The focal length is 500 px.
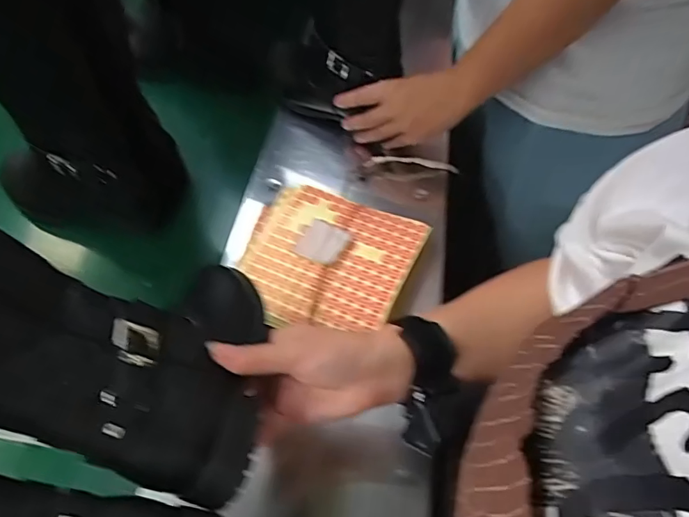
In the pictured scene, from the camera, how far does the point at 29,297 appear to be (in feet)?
0.869

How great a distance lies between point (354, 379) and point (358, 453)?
0.185 meters

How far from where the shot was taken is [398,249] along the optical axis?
527 millimetres

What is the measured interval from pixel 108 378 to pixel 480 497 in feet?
0.702

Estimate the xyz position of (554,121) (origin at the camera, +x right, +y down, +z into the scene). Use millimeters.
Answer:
(246, -161, 591)

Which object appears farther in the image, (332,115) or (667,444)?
(332,115)

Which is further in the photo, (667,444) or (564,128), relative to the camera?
(564,128)

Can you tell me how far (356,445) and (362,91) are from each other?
0.403m

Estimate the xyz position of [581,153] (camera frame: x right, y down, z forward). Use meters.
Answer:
(0.290, -0.128, 0.618)

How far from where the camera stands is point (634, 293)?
259mm

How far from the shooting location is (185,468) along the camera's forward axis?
28.5 cm

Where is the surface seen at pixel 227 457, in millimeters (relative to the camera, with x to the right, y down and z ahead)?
(-71, 121, 300)

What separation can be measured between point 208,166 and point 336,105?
0.242 metres

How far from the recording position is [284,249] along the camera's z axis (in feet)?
1.746

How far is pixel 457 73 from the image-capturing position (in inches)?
21.50

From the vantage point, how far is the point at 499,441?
0.259 meters

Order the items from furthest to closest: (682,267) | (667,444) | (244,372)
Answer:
(244,372)
(682,267)
(667,444)

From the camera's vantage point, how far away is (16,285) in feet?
0.859

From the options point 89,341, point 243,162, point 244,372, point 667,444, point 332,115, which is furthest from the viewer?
point 243,162

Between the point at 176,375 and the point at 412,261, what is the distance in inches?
11.30

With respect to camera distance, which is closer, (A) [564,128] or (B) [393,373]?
(B) [393,373]

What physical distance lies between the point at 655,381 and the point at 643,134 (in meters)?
0.476

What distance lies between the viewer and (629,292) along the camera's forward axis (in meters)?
0.262
